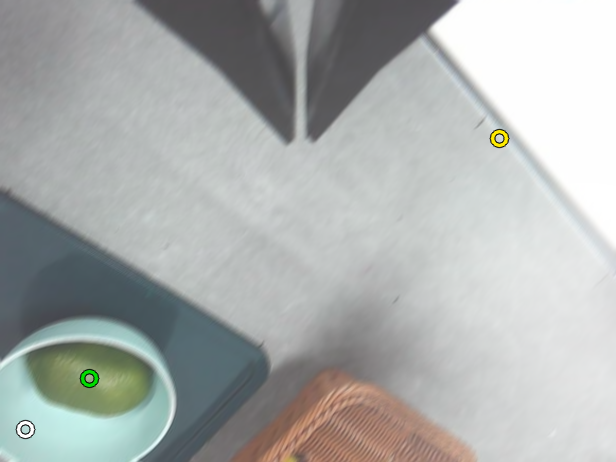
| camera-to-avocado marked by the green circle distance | 31 cm |
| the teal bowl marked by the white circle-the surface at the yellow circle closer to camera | the teal bowl marked by the white circle |
